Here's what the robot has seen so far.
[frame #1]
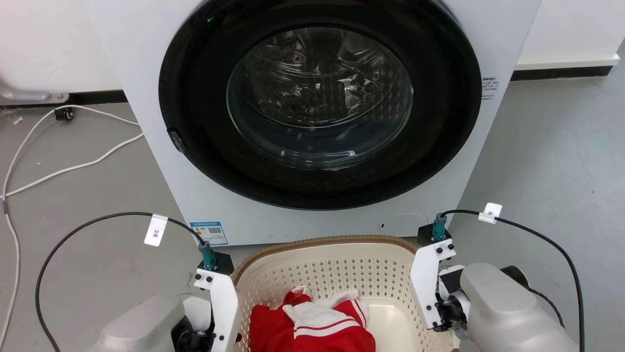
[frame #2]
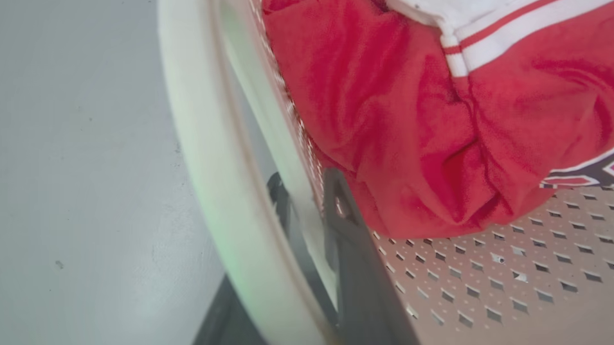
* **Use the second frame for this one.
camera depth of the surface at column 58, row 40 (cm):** 39.4
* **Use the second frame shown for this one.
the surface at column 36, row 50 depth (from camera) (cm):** 39.7
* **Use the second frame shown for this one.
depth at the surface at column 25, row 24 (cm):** 39.5
